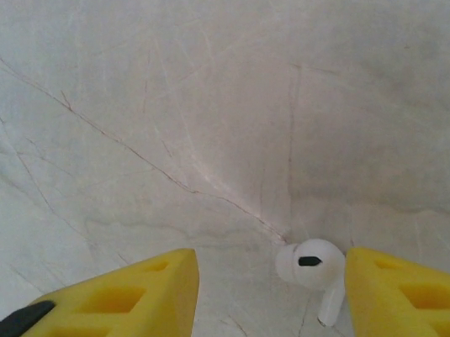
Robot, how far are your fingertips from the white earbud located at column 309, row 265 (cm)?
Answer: 1.6 centimetres
